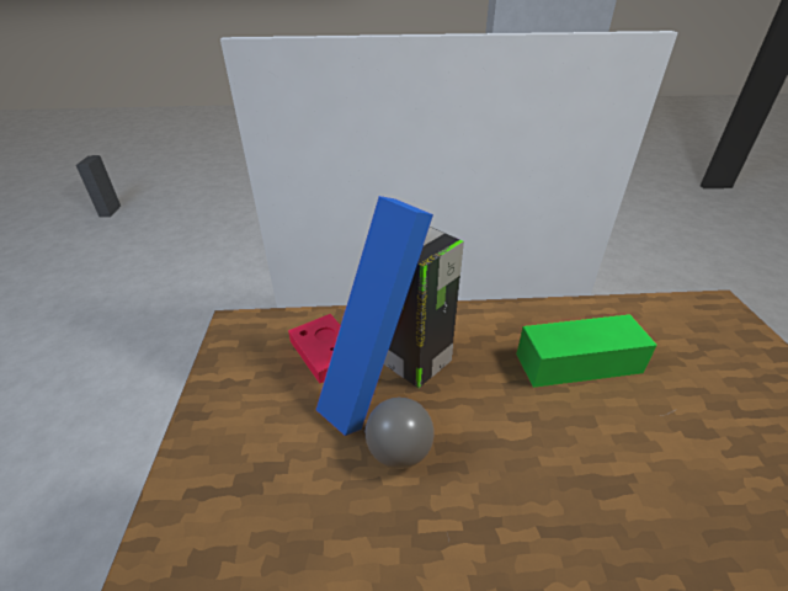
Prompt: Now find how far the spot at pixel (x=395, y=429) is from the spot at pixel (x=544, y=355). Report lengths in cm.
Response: 19.7

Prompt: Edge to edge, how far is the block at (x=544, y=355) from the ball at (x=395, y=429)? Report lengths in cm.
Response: 14.4

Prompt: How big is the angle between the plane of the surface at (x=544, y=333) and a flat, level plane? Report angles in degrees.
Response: 0

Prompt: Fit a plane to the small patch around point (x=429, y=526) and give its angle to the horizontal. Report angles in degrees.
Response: 0

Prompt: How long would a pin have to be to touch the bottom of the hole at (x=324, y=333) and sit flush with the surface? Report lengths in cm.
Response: 0.4

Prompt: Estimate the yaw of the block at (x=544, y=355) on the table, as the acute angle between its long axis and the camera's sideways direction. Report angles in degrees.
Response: 9

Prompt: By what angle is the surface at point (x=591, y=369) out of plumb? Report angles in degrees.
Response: 0

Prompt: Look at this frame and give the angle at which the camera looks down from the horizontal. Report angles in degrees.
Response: 38

